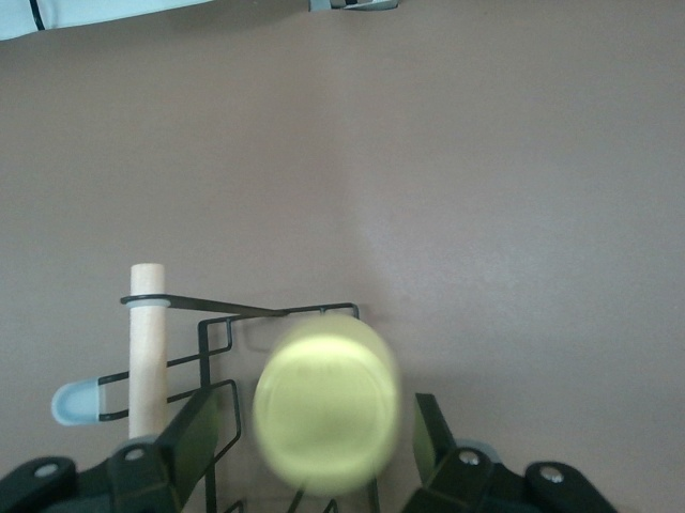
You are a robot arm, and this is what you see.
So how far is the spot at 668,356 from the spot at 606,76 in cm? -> Around 21.7 centimeters.
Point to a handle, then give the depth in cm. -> 146,341, 16.2 centimeters
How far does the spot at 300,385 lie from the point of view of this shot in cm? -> Around 16.2 centimeters.
